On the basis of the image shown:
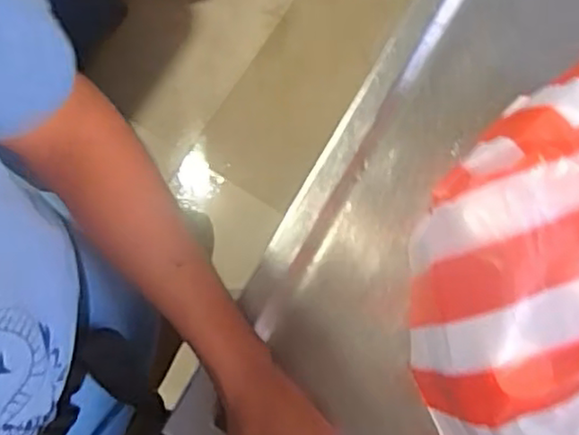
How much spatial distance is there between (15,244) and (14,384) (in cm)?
8.5

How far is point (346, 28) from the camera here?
1522 mm

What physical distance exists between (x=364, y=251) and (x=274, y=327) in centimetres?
9.9

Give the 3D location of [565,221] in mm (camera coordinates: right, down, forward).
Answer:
(140, 1, 325)

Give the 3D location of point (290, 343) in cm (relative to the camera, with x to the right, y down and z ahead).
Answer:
(0.2, 10.3, 56.1)

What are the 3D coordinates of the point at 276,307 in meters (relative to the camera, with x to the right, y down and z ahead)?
(-0.010, 0.073, 0.558)

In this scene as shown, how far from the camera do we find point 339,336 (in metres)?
0.556

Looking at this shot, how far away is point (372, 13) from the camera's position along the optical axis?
1.502 m

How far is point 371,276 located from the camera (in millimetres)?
563

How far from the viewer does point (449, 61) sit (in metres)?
0.599

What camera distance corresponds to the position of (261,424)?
1.577 feet

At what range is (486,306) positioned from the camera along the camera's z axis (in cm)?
33.6

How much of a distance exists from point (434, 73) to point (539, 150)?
28.0 centimetres

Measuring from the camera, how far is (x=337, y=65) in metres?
1.535

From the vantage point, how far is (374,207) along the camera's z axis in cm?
56.7

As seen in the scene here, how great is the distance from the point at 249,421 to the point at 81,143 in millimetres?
228
